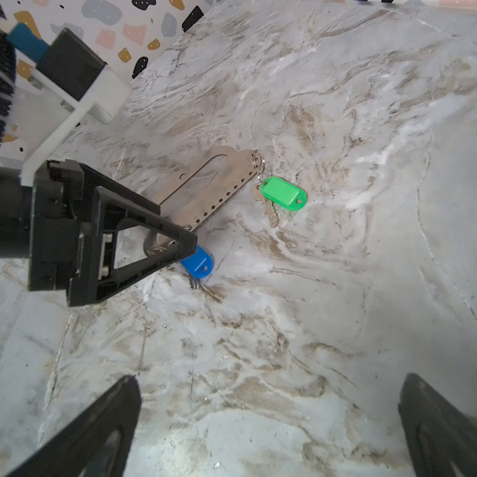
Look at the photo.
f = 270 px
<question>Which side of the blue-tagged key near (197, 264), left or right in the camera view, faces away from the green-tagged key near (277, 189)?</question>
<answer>left</answer>
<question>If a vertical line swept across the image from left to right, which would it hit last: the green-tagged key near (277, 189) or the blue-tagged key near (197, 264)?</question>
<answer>the green-tagged key</answer>
